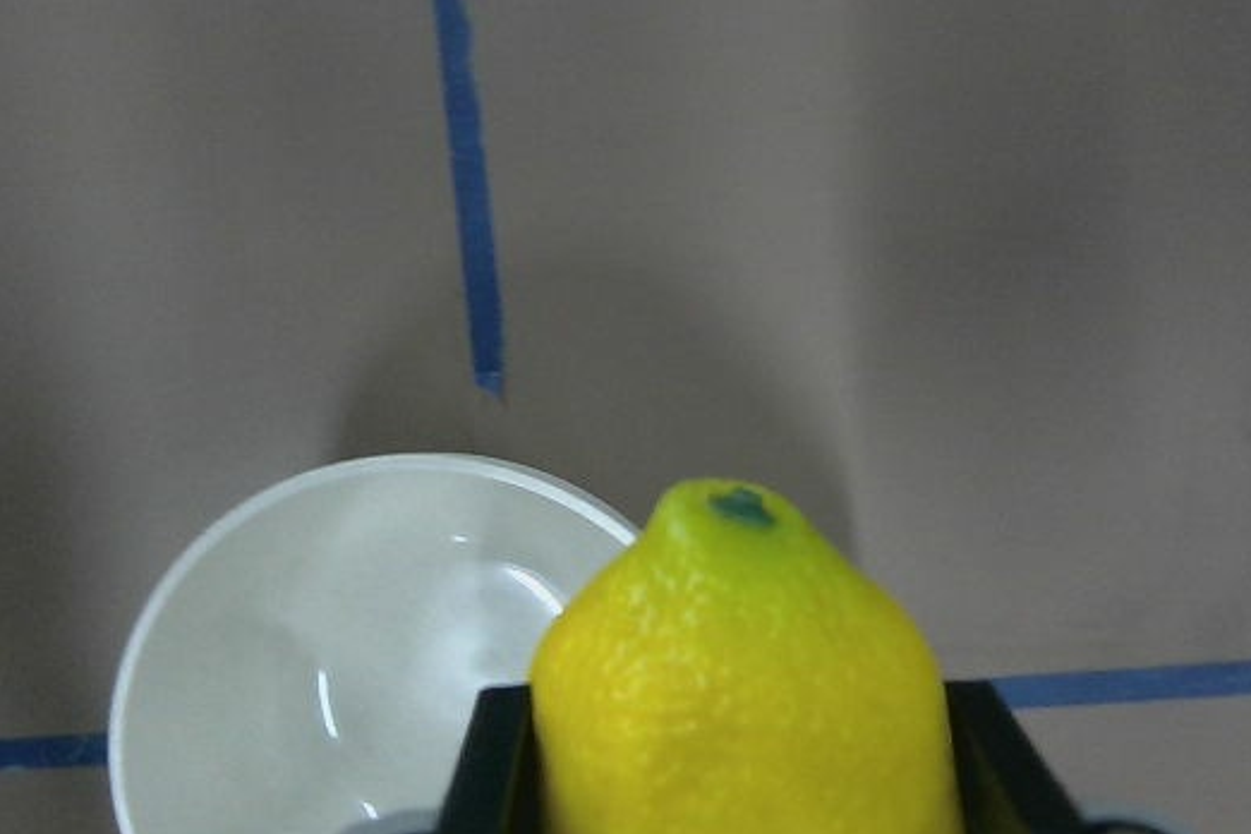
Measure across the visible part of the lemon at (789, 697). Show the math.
Actual size: about 5.3 cm
Endpoints: (533, 697), (943, 697)
Size in pixels = 943 - 533 = 410 px
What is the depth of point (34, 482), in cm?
32.8
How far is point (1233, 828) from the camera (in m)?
0.315
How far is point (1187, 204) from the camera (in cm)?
29.8
